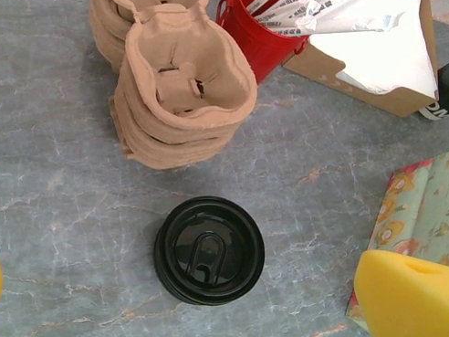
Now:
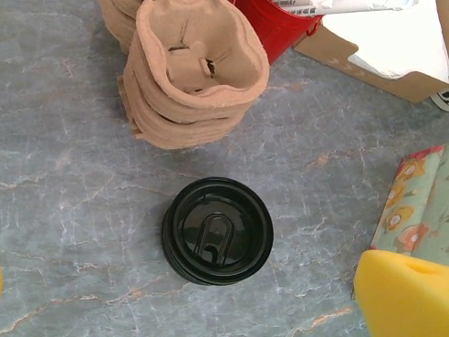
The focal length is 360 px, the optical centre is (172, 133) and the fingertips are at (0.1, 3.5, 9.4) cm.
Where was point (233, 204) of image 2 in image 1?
[224, 222]
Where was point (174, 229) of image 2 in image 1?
[166, 249]
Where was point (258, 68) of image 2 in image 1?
[246, 89]
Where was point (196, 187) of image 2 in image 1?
[187, 207]
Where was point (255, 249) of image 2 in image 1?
[247, 268]
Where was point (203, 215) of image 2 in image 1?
[195, 235]
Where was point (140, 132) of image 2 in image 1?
[132, 153]
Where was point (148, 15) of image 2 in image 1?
[137, 38]
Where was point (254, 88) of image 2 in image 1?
[242, 108]
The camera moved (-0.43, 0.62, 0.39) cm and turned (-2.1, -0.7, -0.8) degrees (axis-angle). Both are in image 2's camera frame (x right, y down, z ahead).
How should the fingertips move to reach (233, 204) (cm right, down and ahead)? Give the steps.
Same point in image 1: (224, 222)
Lens distortion: small
Without the rotation = (224, 222) rotated by (2.1, 0.7, 0.8) degrees = (227, 209)
Shift in x = 227 - 233 = -6 px, too small to triangulate
Estimated depth ≈ 32.2 cm
Right of the camera = (x - centre x) · depth / focal length = (233 - 172) · 32.2 / 360 = 5.5 cm
Down from the camera = (y - centre y) · depth / focal length = (204 - 133) · 32.2 / 360 = 6.4 cm
Offset = (right, down, depth) - fingertips = (5.5, 6.4, 32.2) - (0.1, 3.5, 9.4) = (5.4, 2.9, 22.8) cm
Is that point where the fingertips would close? no
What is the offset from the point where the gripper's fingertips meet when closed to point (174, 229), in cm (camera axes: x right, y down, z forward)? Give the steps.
Same point in image 1: (166, 249)
Lens distortion: small
Without the rotation = (166, 249) rotated by (2.1, 0.7, 0.8) degrees = (169, 235)
Shift in y = 235 - 229 = 6 px, too small to triangulate
Estimated depth ≈ 29.9 cm
Right of the camera = (x - centre x) · depth / focal length = (174 - 172) · 29.9 / 360 = 0.2 cm
Down from the camera = (y - centre y) · depth / focal length = (229 - 133) · 29.9 / 360 = 8.0 cm
Offset = (right, down, depth) - fingertips = (0.2, 8.0, 29.9) - (0.1, 3.5, 9.4) = (0.1, 4.5, 20.5) cm
Is that point where the fingertips would close? no
